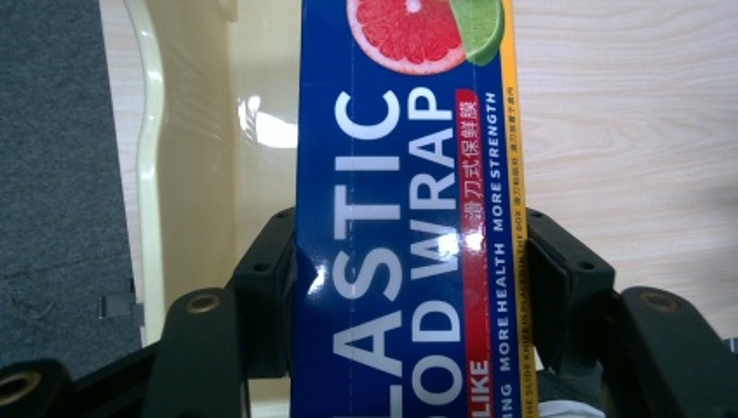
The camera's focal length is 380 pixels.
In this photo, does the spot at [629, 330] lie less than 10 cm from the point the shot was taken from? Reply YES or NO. YES
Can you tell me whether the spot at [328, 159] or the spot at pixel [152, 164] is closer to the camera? The spot at [328, 159] is the nearer one.
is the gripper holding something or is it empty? it's holding a food wrap package between its jaws.
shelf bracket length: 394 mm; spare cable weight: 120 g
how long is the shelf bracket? 394 mm
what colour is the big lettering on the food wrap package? white
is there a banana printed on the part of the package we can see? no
